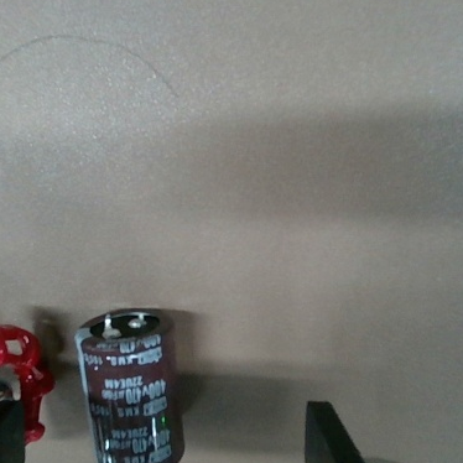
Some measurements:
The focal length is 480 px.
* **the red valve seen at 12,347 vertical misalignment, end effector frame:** up by 2.9 cm
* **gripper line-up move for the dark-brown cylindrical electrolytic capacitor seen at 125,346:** left by 0.9 cm, then up by 3.7 cm
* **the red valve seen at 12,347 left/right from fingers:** left by 5.0 cm
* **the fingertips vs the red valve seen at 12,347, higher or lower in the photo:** lower
